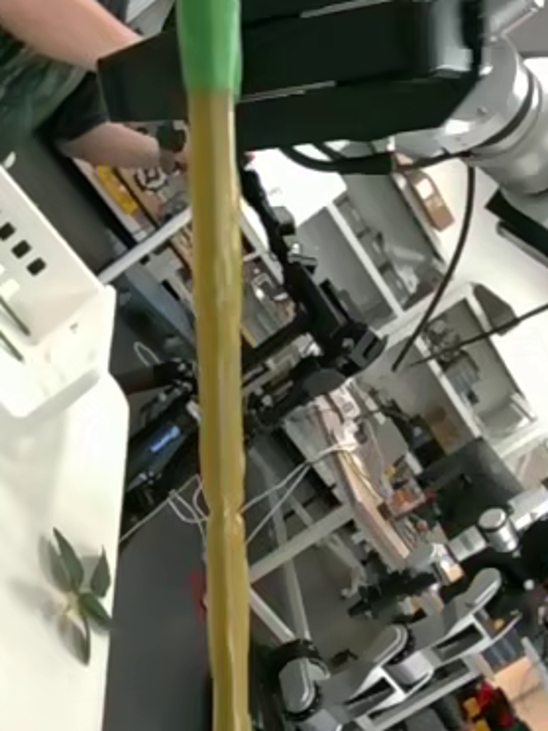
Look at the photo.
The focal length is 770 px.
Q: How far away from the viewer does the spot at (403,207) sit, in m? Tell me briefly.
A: 5.3 metres from the camera.
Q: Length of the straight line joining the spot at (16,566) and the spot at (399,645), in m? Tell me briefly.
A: Somewhere around 1.9 metres.
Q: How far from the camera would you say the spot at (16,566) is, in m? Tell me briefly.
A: Around 0.6 metres.
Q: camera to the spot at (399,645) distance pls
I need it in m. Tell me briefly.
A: Its depth is about 2.3 metres.
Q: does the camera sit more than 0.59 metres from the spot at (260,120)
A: no
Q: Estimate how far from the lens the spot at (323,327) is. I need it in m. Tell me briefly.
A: Looks like 1.4 metres.
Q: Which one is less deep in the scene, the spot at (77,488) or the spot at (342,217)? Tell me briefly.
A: It looks like the spot at (77,488) is nearer.
